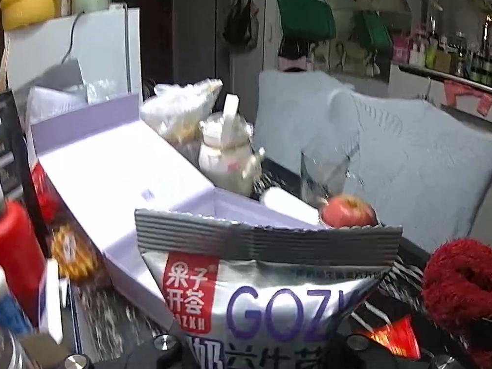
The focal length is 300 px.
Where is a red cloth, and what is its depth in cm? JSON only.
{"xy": [469, 281], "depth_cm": 13.5}
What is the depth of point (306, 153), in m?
0.531
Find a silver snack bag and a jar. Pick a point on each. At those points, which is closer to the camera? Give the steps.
Silver snack bag: at (257, 299), depth ≈ 6.7 cm
Jar: at (230, 164), depth ≈ 50.0 cm
Depths: 6.7 < 50.0
Closer: silver snack bag
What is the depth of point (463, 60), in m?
1.275
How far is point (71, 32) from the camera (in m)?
0.744
